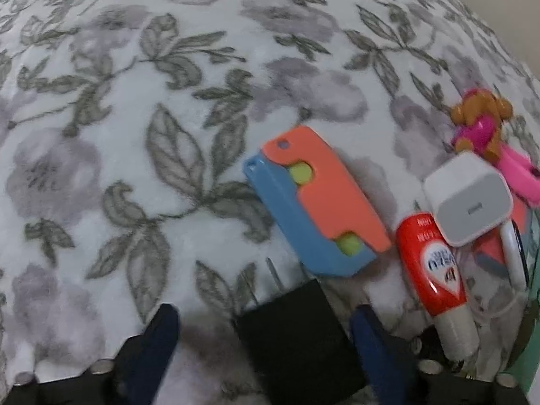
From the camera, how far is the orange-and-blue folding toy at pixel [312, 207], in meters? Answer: approx. 0.120 meters
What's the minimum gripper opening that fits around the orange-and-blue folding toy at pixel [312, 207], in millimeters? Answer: approx. 39 millimeters
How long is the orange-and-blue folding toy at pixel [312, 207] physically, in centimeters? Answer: approx. 6.8 centimeters
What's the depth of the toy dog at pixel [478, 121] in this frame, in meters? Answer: approx. 0.141 meters
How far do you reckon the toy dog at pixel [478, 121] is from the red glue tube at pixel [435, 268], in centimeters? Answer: approx. 10.7 centimeters
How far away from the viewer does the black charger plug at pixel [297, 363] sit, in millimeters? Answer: approx. 111 millimeters
